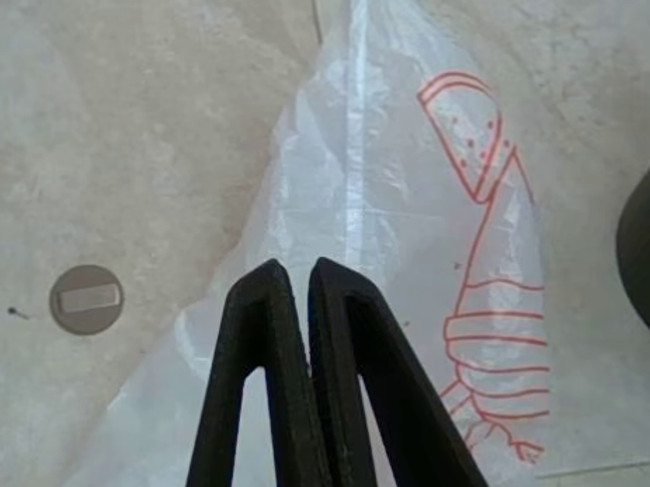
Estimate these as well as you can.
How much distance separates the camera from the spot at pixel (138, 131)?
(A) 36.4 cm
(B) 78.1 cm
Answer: B
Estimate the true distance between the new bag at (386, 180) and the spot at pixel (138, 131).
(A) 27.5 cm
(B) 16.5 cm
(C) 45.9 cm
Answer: A
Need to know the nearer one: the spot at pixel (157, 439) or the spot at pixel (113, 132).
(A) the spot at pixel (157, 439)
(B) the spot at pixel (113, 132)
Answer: A
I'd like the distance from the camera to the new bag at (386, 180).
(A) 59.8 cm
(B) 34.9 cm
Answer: A
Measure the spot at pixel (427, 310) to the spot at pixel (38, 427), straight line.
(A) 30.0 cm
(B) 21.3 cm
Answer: A
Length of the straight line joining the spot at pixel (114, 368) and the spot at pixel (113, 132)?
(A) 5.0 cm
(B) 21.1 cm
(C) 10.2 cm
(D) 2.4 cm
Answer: B
